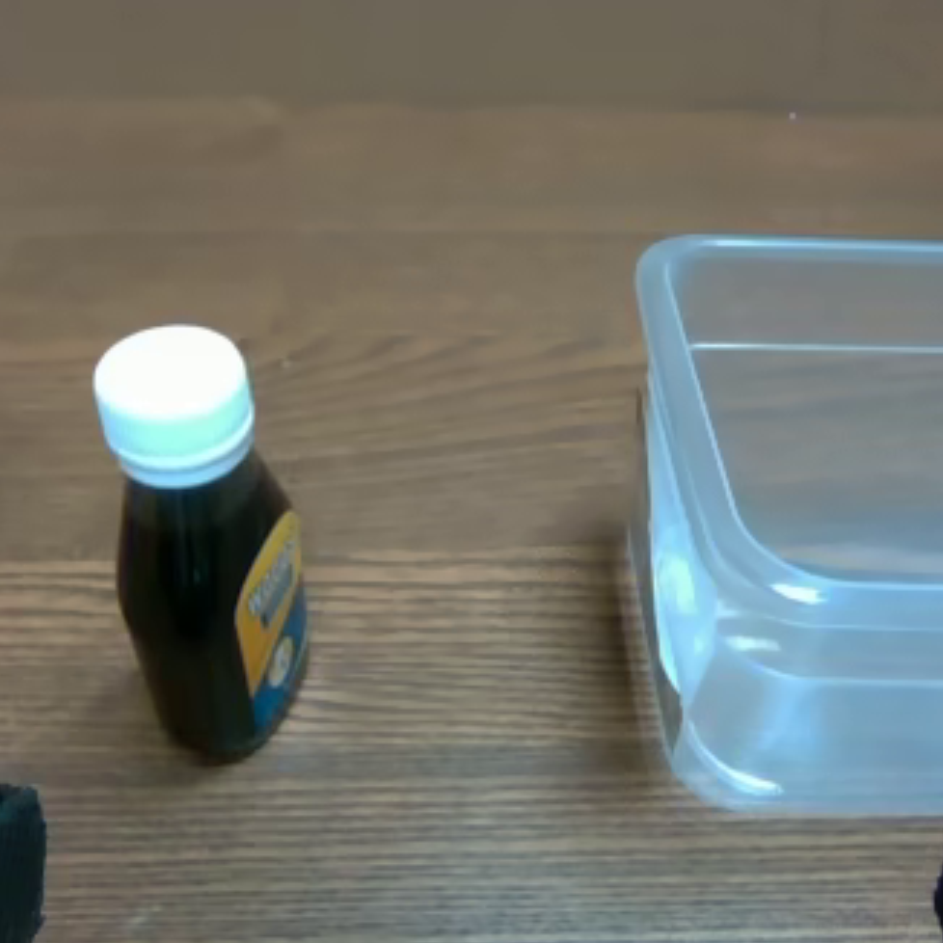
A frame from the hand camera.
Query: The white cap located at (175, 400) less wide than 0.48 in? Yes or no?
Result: no
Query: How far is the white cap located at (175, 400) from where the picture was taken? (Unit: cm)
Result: The white cap located at (175, 400) sits about 18.0 cm away.
